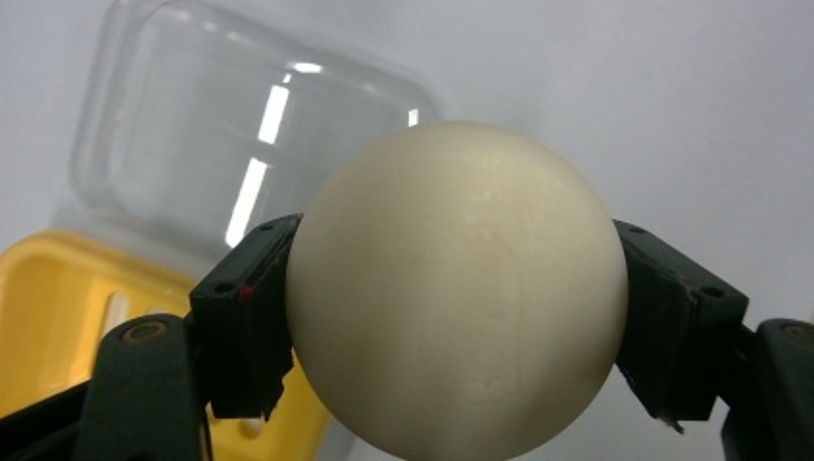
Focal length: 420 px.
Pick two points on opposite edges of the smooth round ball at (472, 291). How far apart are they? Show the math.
Real size ≈ 5.8 cm
Opposite edges: (287, 291), (624, 291)
Size in pixels = 624 - 287 = 337 px
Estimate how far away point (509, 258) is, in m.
0.06
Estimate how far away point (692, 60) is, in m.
0.16
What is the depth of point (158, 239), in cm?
18.1
